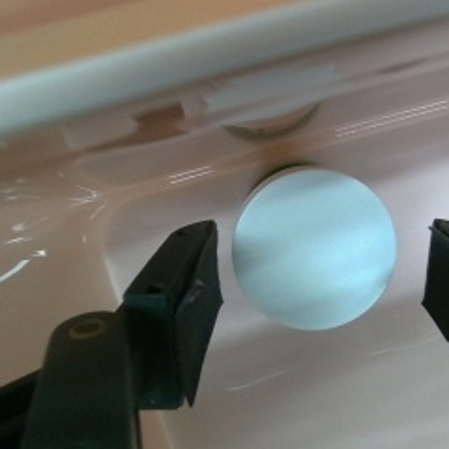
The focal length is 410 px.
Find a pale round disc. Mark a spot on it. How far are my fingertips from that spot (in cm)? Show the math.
Where the fingertips would meet: pixel (319, 251), depth ≈ 11.4 cm
Pale round disc: pixel (315, 247), depth ≈ 10.0 cm
Forward = object depth − fingertip depth = 10.0 − 11.4 = -1.4 cm
Right of the fingertips ≈ -0.2 cm
Down from the fingertips ≈ -0.2 cm
Total distance = √(forward² + right² + down²) = √((-1.4)² + (-0.2)² + (-0.2)²) = 1.4 cm
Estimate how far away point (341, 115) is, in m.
0.144
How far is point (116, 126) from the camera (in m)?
0.136
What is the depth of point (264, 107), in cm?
14.0
